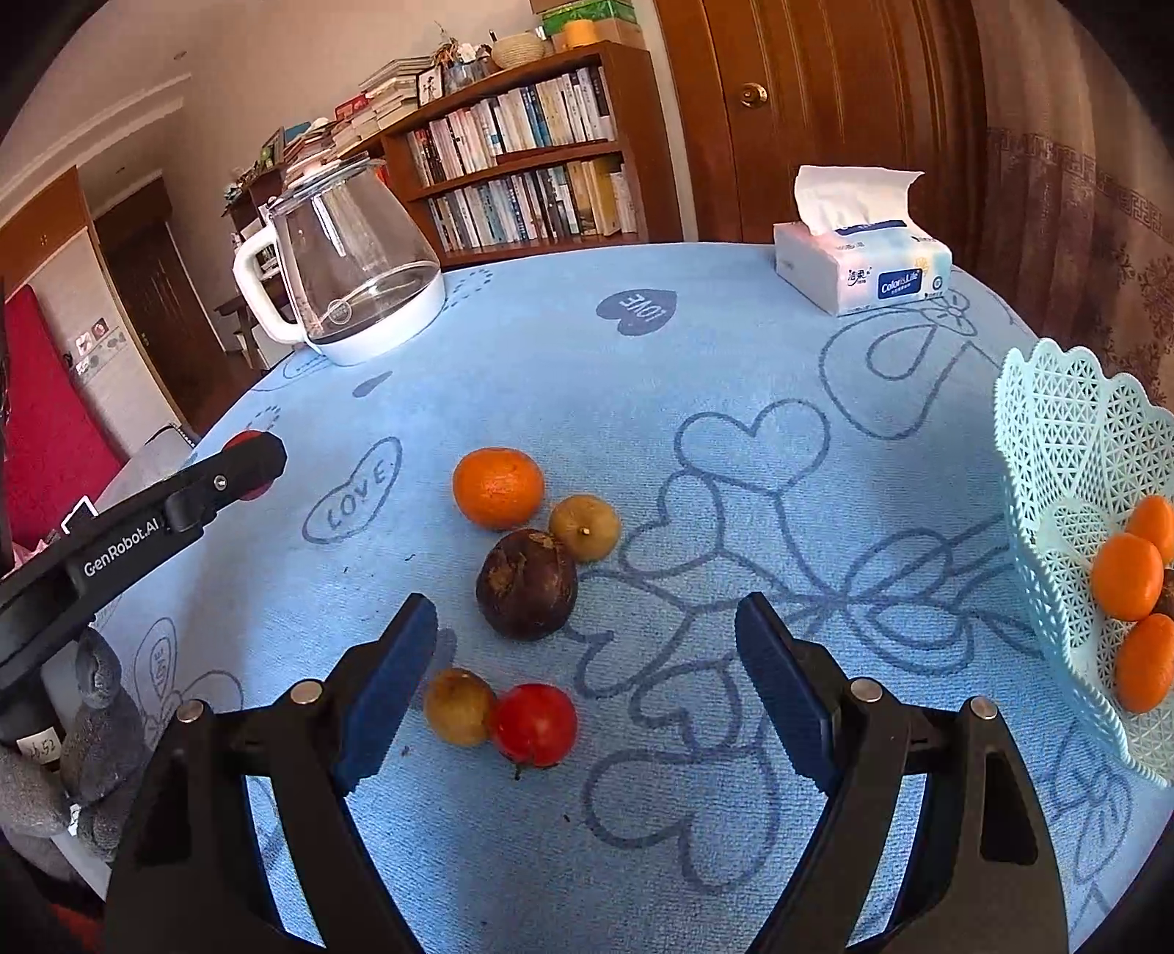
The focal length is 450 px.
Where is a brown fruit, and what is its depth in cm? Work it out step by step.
Location: (527, 581)
Edge pixels: (503, 635), (553, 536)
Span in the image = √((553 - 503)² + (635 - 536)²) = 111 px
Actual span ≈ 4.0 cm
Distance = focal length · actual span / span in the image = 450 · 4.0 / 111 = 16.2 cm
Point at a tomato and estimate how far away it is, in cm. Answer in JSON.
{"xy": [532, 723], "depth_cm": 11.9}
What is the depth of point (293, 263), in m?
0.32
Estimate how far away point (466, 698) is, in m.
0.13
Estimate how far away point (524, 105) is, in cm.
87.0
